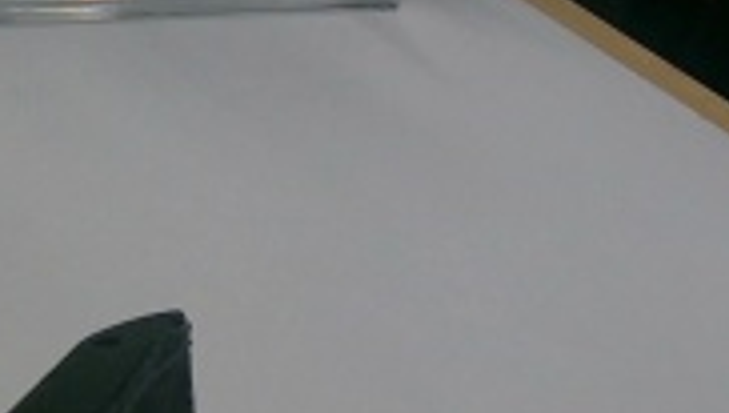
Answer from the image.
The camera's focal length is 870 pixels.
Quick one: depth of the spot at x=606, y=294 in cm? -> 31 centimeters
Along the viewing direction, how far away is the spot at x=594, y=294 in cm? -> 31 centimeters
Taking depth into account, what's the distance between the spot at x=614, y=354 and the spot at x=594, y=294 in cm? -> 3 centimeters
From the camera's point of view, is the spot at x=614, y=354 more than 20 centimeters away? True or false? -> true
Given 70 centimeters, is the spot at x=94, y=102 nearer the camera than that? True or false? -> true
